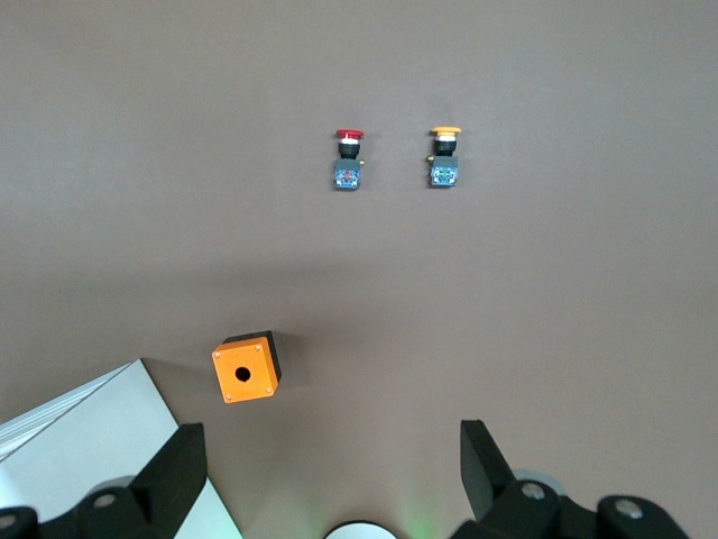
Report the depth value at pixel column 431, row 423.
It's about 67.5 centimeters away.
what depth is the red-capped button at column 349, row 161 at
I'd estimate 58.0 centimeters.
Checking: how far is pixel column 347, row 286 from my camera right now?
Its depth is about 63.8 centimeters.
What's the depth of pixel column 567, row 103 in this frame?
Around 58.5 centimeters.
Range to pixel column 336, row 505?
That's 70.5 centimeters.
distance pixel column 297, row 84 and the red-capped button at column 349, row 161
That's roughly 12.9 centimeters.
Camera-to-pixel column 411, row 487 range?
Approximately 69.6 centimeters.
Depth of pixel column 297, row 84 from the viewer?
Approximately 58.9 centimeters.
